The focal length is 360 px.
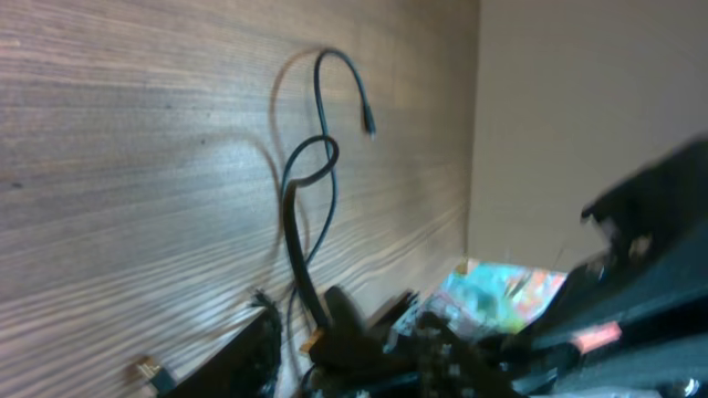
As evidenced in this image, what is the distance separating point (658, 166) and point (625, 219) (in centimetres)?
2.8

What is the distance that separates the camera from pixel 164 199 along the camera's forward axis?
26.5cm

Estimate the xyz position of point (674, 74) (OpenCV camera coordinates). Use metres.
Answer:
(0.652, -0.256, 0.724)

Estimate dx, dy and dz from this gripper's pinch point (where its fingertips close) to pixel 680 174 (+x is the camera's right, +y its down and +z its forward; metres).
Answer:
(0.119, -0.043, 0.033)

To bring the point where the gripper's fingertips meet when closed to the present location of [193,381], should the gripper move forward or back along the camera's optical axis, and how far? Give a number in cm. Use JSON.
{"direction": "back", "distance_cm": 3.8}

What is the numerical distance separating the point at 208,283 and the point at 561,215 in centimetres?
85.4

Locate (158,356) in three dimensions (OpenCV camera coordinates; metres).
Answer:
(-0.151, 0.121, 0.275)

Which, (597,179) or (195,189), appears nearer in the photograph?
(195,189)

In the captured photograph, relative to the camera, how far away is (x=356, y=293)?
1.708ft

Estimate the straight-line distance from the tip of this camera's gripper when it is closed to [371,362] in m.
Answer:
0.03

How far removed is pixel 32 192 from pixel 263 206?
0.18 metres

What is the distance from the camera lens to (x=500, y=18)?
86.9 centimetres

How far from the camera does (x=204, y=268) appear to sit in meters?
0.30

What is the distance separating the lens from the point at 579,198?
850 millimetres

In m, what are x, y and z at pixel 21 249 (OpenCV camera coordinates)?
(-0.187, 0.028, 0.199)

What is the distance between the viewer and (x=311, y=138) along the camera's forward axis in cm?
40.0

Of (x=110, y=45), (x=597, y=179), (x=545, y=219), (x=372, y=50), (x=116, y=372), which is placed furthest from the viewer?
(x=545, y=219)

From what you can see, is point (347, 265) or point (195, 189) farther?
point (347, 265)

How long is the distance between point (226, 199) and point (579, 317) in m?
0.28

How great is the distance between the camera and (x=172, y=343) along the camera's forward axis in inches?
11.15

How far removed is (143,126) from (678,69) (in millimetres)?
956

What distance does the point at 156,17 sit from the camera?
0.25 m

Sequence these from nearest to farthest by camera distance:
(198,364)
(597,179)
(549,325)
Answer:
(549,325) → (198,364) → (597,179)

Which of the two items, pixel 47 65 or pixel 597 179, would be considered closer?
pixel 47 65

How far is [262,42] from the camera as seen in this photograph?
327 mm

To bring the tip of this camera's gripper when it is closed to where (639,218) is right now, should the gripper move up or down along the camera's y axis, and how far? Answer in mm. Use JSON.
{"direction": "up", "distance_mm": 26}

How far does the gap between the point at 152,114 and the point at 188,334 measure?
0.18m
